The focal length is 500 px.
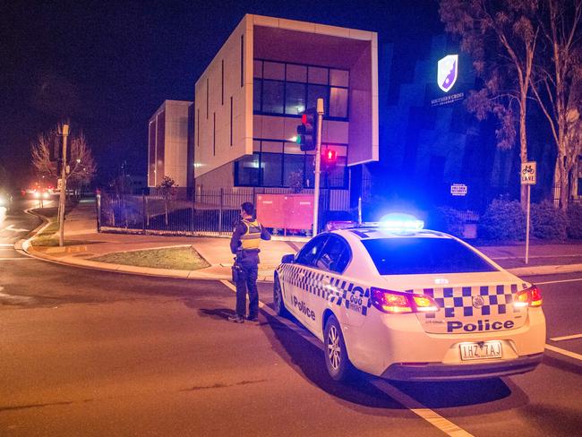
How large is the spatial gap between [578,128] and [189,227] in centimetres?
1892

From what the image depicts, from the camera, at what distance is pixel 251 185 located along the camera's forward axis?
30.4m

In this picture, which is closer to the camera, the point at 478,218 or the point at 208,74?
the point at 478,218

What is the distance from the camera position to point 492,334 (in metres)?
4.44

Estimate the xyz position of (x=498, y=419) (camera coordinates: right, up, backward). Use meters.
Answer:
(1.76, -1.71, -4.24)

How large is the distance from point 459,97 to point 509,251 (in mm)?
5739

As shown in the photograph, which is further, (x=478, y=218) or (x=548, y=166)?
(x=548, y=166)

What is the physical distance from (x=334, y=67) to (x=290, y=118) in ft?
14.6

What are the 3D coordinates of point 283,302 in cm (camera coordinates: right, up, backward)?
(-12, -129, -770)

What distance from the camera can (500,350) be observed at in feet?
14.6

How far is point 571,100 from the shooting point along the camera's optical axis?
22.1 meters

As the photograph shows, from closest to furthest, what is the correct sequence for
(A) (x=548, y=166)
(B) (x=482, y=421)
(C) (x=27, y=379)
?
(B) (x=482, y=421) → (C) (x=27, y=379) → (A) (x=548, y=166)

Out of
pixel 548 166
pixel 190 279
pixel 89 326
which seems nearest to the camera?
pixel 89 326

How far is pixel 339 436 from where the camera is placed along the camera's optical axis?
3902mm

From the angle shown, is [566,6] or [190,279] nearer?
[190,279]

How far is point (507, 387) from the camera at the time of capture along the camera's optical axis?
5.00 meters

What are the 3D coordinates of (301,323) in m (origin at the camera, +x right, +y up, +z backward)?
(0.14, -1.41, -6.71)

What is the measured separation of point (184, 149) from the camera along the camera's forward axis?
51750 mm

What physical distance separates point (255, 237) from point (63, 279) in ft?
20.9

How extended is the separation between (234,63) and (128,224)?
10.7 metres

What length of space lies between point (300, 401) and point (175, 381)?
1.37 m

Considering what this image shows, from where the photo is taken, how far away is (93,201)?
193 ft

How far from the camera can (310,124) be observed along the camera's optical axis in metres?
11.6
